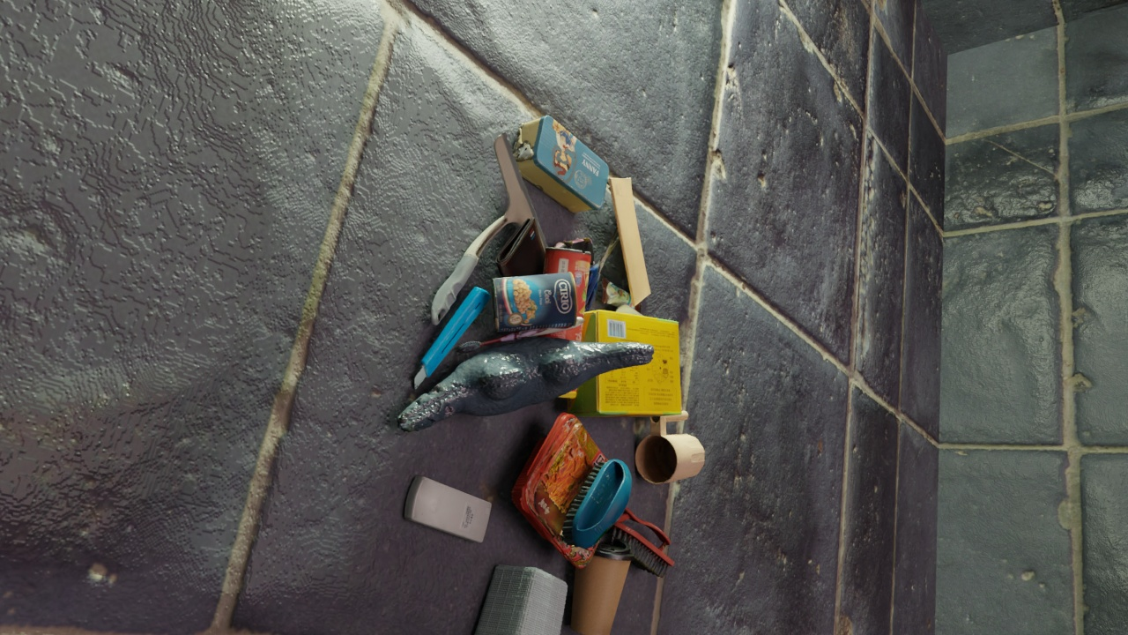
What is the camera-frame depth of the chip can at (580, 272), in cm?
118.6
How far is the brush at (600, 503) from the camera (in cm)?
113.0
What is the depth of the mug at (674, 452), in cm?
140.8
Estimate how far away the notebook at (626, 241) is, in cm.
137.4
